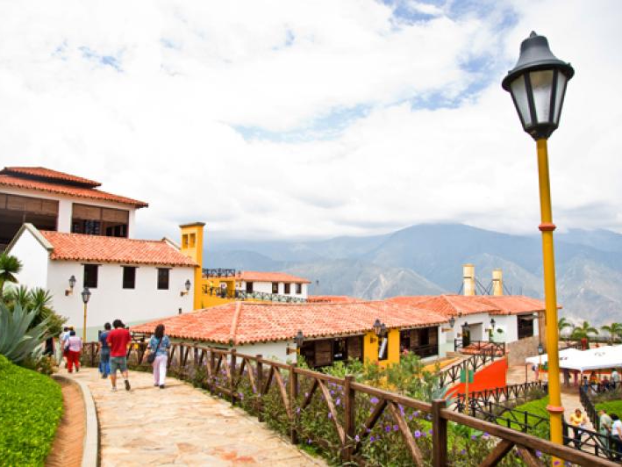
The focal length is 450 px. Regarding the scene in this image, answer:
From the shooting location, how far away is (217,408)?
8271 mm

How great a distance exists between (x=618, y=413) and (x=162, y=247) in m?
24.6

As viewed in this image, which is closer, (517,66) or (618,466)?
(618,466)

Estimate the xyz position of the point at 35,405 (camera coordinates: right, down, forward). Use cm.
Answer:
(-370, 232, 596)

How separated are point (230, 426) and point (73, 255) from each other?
19.1 meters

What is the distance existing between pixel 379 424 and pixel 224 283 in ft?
141

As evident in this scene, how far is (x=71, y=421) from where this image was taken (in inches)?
268

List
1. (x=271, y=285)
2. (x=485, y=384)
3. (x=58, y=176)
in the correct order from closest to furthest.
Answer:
1. (x=485, y=384)
2. (x=58, y=176)
3. (x=271, y=285)

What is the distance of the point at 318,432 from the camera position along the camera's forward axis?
585cm

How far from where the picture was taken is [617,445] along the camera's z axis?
12329mm

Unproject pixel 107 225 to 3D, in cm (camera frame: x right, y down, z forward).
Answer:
(-1551, -62, 3400)

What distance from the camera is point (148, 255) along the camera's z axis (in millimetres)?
26505

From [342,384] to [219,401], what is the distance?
441 cm

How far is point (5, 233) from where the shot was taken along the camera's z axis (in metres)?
33.4

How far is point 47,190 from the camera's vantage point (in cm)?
2887

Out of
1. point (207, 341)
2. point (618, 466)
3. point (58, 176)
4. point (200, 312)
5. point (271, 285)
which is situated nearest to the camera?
point (618, 466)

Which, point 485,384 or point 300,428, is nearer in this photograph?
point 300,428

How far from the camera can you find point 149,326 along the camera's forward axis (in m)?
18.9

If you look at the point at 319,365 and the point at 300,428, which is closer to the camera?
the point at 300,428

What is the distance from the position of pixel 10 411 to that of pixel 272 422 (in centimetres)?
349

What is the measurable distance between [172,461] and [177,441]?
82 cm

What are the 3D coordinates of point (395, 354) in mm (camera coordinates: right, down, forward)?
(4172, 5998, 22513)

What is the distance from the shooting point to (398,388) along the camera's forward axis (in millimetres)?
10889
